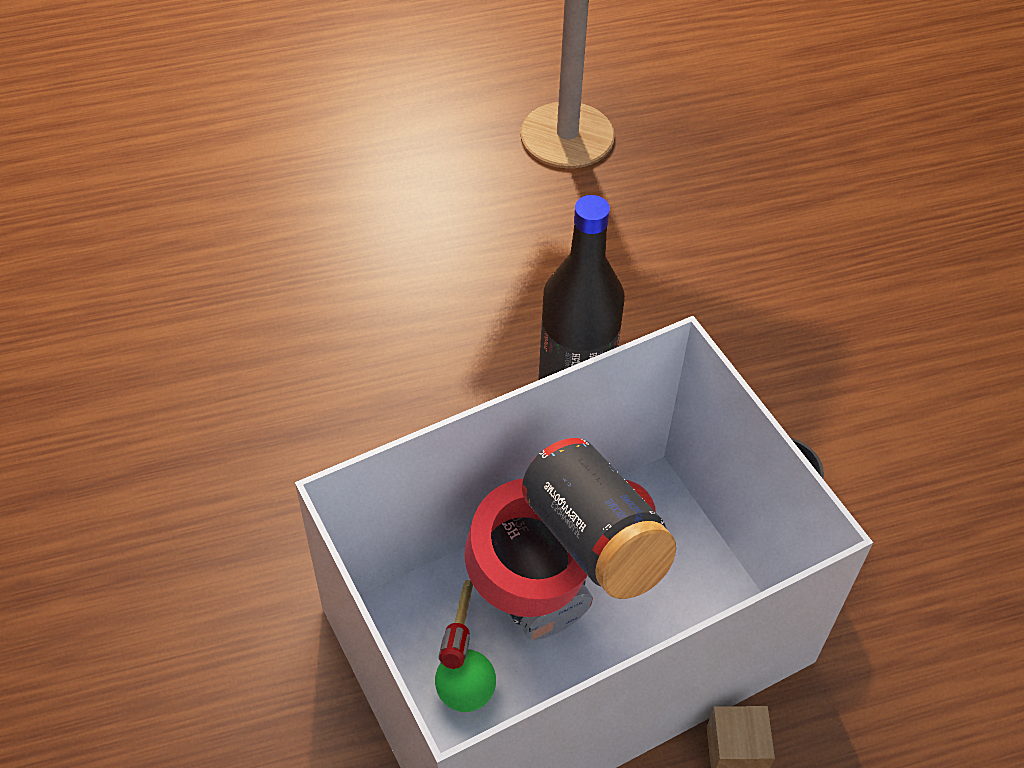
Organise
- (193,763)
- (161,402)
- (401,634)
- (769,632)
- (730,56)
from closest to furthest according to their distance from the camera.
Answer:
(769,632) → (193,763) → (401,634) → (161,402) → (730,56)

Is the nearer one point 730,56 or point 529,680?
point 529,680

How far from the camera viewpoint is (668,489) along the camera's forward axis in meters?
1.295

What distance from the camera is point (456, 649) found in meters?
1.105

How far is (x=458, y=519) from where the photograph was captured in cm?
120.4

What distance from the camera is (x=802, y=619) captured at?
1.071 metres

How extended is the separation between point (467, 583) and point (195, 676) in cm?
26.0

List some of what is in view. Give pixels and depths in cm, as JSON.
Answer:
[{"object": "bottle", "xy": [582, 296], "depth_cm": 116.8}, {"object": "block", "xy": [740, 737], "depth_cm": 109.6}]

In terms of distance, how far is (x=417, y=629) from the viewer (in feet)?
3.931

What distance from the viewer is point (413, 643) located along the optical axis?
1.190 metres

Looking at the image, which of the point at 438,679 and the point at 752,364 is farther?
the point at 752,364

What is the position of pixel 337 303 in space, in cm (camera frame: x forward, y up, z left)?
(143.6, 9.0, 19.4)

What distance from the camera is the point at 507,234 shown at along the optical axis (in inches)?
59.19

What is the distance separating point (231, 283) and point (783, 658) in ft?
2.397

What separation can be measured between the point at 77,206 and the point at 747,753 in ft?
3.212

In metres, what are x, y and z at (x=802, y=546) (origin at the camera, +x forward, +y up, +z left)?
(1.114, -0.140, -0.251)

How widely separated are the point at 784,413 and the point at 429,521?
0.414 metres

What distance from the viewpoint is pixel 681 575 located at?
123.7 centimetres
